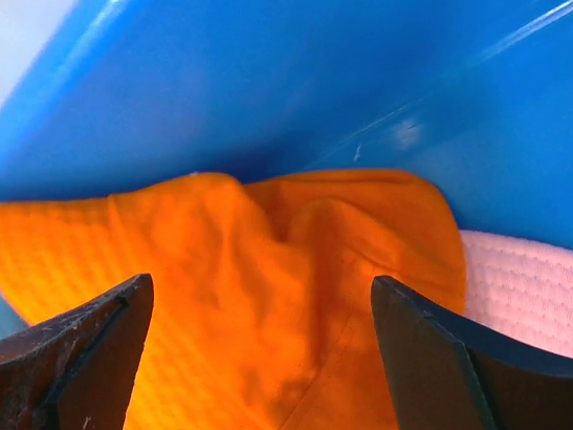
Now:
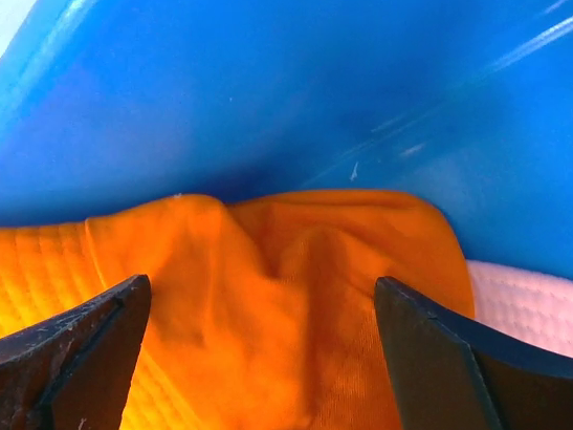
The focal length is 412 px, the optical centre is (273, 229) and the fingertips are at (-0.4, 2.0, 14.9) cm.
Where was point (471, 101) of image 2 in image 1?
[462, 88]
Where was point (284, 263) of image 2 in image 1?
[293, 237]
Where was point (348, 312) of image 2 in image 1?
[350, 278]
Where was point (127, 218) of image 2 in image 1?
[148, 194]
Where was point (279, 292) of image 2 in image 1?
[286, 258]
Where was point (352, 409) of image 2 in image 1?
[354, 363]
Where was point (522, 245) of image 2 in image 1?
[509, 216]
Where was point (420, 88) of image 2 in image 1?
[415, 75]
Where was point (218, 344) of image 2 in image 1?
[232, 305]
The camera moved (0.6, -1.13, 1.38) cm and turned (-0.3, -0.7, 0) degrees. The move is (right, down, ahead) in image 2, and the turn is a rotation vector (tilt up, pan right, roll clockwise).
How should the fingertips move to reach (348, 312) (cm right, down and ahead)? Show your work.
In image 1: (350, 278)
Lens distortion: small
Corrected for the turn = (350, 278) rotated by (0.3, 0.7, 0) degrees = (355, 276)
Shift in y = 276 − 312 = -36 px
Pixels from centre = 276 − 229 = 47 px
Depth = (focal length × move down − pixels from centre × move ahead) / shift = (412 × (-1.13) − 47 × 1.38) / (-36) = (-465.56 − 64.86) / (-36) = -530.42 / (-36) = 14.7 cm
Right of the camera = (x − centre x) × depth / focal length = (348 − 273) × 14.7 / 412 = 2.7 cm
Down from the camera = (y − centre y) × depth / focal length = (312 − 229) × 14.7 / 412 = 3.0 cm
From the fingertips = (right, down, depth) − fingertips = (2.7, 3.0, 14.7) − (-0.4, 2.0, 14.9) = (3.1, 1.0, -0.2) cm
Between the fingers? maybe
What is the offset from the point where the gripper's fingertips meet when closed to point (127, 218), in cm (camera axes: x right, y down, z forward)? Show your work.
In image 1: (148, 194)
Lens distortion: small
Corrected for the turn = (148, 194) rotated by (0.3, 0.7, 0) degrees = (153, 192)
Shift in x = 153 − 127 = 26 px
Pixels from centre = 153 − 273 = -120 px
Depth = (focal length × move right − pixels from centre × move ahead) / shift = (412 × 0.6 − (-120) × 1.38) / 26 = (247.2 − (-165.6)) / 26 = 412.8 / 26 = 15.9 cm
Right of the camera = (x − centre x) × depth / focal length = (127 − 273) × 15.9 / 412 = -5.6 cm
Down from the camera = (y − centre y) × depth / focal length = (218 − 229) × 15.9 / 412 = -0.4 cm
From the fingertips = (right, down, depth) − fingertips = (-5.6, -0.4, 15.9) − (-0.4, 2.0, 14.9) = (-5.2, -2.4, 1.0) cm
Between the fingers? no
